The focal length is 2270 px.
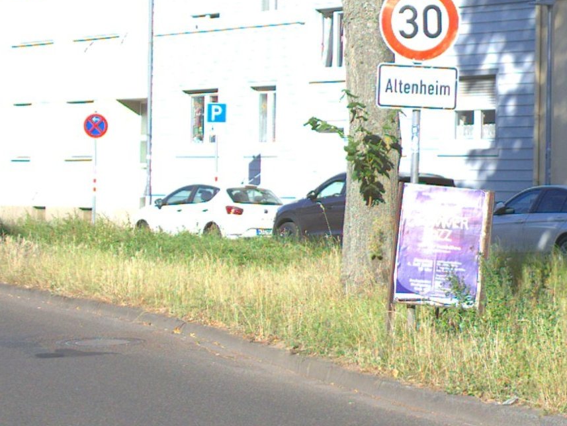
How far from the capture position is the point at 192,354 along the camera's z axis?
1787 cm

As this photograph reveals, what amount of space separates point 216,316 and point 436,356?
5558mm

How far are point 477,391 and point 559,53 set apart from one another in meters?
29.1

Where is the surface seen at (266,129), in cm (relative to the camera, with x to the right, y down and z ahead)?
(-38, -187, 5103)

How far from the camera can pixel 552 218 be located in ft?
117

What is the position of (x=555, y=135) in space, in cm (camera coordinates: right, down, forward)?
(510, -145, 4233)

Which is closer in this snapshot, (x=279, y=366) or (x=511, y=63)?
(x=279, y=366)

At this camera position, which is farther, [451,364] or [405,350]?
[405,350]

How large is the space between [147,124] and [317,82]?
8.34 metres

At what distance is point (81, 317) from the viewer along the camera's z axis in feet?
71.8

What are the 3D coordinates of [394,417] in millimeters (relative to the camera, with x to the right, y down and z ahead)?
(661, 1202, 13449)

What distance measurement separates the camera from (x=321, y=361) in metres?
16.4

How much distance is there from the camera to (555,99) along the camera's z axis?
42312 millimetres

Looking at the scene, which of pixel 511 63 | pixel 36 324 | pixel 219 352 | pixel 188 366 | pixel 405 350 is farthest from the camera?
pixel 511 63

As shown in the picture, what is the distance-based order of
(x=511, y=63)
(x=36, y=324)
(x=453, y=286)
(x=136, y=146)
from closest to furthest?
(x=453, y=286) → (x=36, y=324) → (x=511, y=63) → (x=136, y=146)

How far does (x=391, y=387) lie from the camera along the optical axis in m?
14.8

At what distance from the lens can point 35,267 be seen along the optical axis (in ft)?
87.3

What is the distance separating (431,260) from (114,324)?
4720 mm

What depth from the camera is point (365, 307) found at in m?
20.1

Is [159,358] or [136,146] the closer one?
[159,358]

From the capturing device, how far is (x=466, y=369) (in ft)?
47.0

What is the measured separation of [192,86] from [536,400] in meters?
41.1

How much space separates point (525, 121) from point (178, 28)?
13.5m
